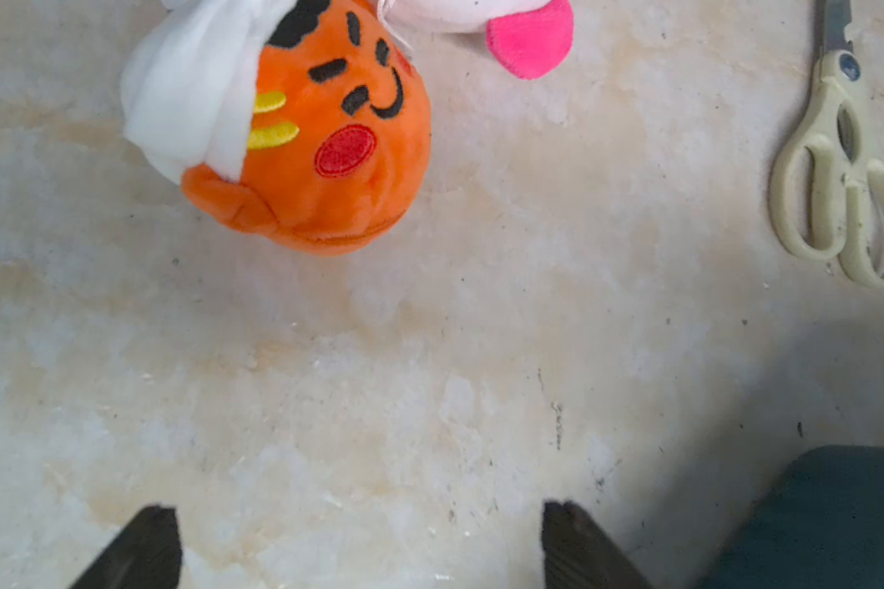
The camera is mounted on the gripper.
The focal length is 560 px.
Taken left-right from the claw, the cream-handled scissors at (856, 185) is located 253 millimetres to the right.
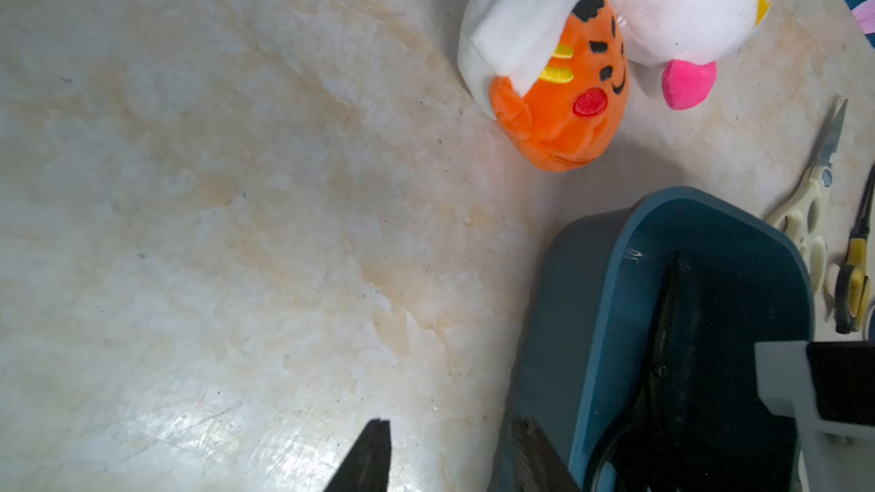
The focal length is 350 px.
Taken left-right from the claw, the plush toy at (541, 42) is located 34 millimetres to the right.
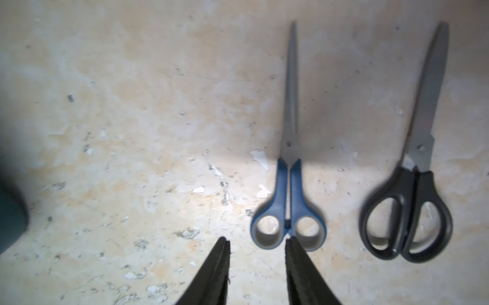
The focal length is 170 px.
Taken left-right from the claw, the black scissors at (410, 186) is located 128 millimetres to the right.
